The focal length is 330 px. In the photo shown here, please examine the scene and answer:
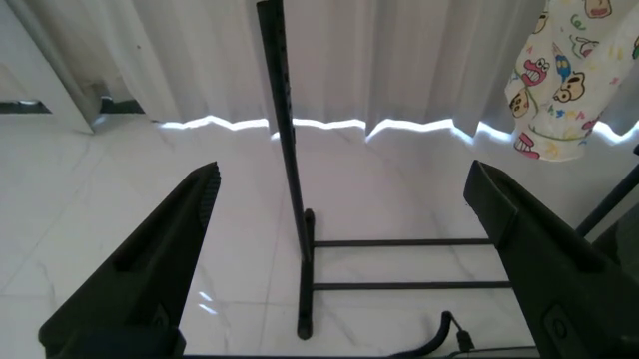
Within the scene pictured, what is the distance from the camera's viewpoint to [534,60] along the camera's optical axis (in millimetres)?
487

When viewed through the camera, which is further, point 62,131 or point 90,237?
point 62,131

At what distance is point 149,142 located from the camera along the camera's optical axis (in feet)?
4.40

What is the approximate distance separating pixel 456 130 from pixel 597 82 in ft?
3.24

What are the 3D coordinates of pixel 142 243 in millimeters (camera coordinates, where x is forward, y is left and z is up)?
(154, 82, -29)

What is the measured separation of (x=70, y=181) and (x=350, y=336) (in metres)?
1.15

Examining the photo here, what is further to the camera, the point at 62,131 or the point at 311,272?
the point at 62,131

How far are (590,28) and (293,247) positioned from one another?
82.7cm

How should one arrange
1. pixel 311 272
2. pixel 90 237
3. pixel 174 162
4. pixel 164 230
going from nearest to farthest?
1. pixel 164 230
2. pixel 311 272
3. pixel 90 237
4. pixel 174 162

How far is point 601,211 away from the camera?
0.73 metres

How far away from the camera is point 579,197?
1.10 metres

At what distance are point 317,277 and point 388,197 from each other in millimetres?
379

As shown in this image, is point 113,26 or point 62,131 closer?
point 113,26

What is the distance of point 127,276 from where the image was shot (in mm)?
133

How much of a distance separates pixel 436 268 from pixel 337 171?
0.48 m

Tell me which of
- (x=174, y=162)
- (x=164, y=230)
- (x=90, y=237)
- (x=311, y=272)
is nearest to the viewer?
(x=164, y=230)

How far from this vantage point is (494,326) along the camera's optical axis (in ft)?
2.75

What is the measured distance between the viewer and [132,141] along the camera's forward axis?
135.0cm

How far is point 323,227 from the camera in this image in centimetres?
104.6

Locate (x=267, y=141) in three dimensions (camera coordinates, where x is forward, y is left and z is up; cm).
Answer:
(131.8, 19.6, 16.9)

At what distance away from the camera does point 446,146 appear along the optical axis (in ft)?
4.18

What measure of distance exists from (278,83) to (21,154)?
141.7 centimetres

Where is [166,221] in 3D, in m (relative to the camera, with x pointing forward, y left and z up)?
(0.169, 0.077, -0.020)
